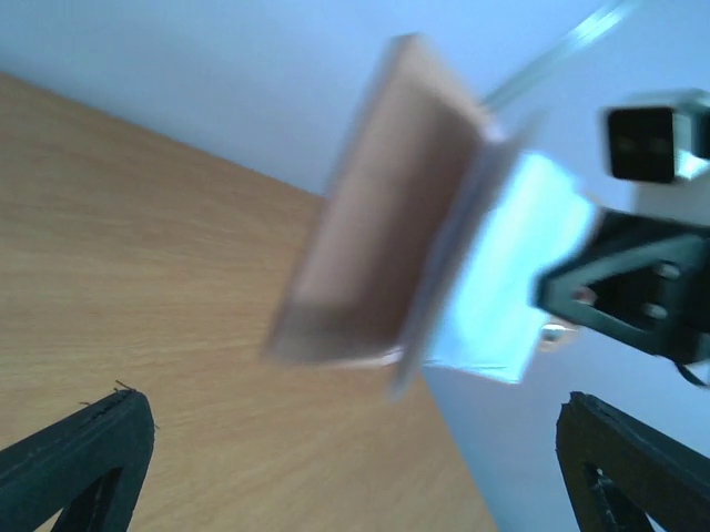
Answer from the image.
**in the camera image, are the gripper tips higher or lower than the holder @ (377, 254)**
lower

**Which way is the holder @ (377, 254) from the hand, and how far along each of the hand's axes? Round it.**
right: 1 centimetre, up: 0 centimetres, forward: 8 centimetres

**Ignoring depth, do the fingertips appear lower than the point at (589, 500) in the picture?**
no

